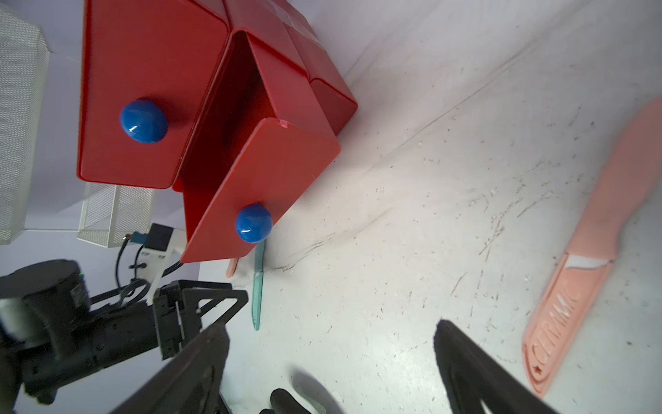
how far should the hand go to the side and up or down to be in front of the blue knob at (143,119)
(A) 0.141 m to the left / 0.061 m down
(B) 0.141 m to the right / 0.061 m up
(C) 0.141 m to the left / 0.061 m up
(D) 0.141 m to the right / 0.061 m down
(C)
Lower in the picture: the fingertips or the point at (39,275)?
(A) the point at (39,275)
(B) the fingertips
(B)
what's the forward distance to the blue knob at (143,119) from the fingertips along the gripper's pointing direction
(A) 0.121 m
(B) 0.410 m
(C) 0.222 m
(A)
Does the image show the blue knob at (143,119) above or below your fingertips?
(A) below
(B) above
(B)
